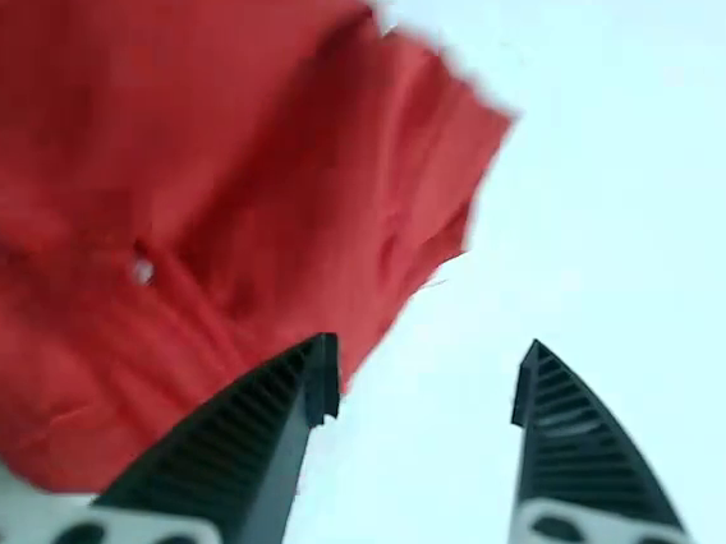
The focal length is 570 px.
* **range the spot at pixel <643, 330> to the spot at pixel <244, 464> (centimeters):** 24.3
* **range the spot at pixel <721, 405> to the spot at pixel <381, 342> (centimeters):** 19.2
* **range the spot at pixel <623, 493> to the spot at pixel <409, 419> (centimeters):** 16.1
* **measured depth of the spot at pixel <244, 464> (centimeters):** 9.0
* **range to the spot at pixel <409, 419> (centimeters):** 24.0
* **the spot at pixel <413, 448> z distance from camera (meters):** 0.241
